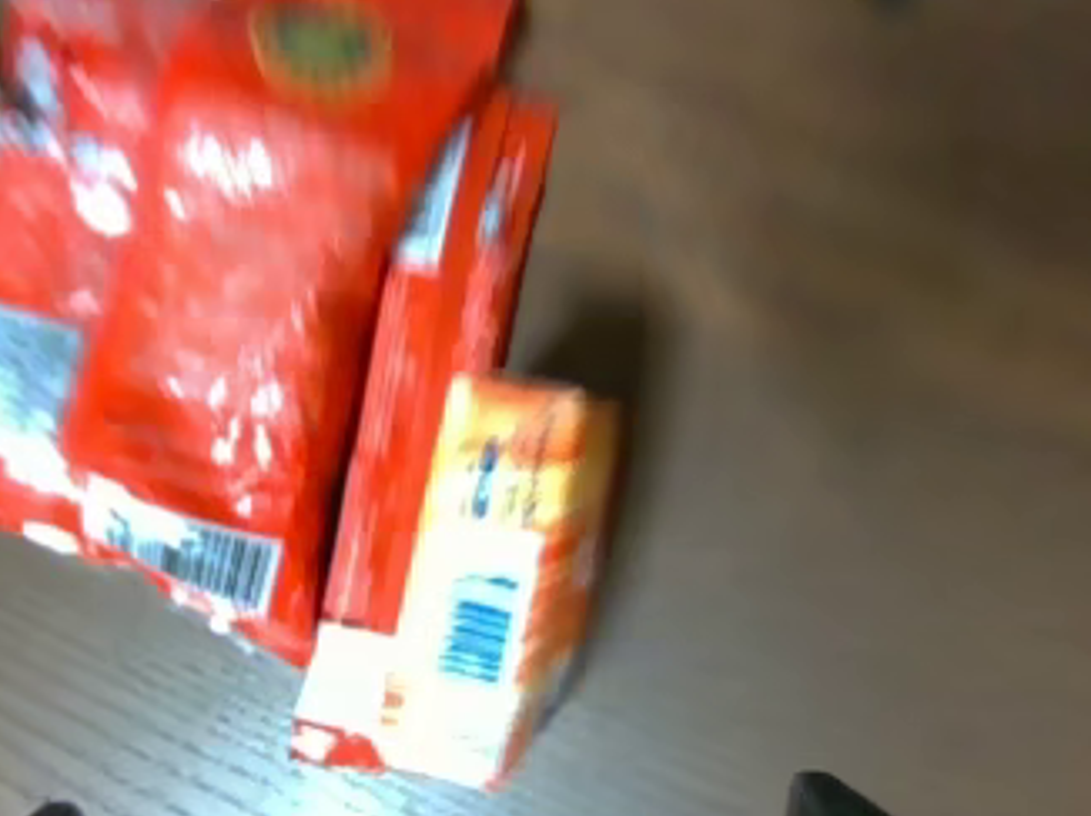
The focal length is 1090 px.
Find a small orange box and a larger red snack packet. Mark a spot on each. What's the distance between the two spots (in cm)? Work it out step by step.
Small orange box: at (430, 693), depth ≈ 19.9 cm
Larger red snack packet: at (309, 102), depth ≈ 22.1 cm
Gap in the image plane ≈ 11.9 cm
Depth gap = 22.1 - 19.9 = 2.2 cm
Straight-line distance = √(gap in the image plane² + depth gap²) = √(11.9² + 2.2²) = 12.1 cm
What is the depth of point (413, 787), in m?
0.255
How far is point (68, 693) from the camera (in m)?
0.276
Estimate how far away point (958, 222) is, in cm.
22.2
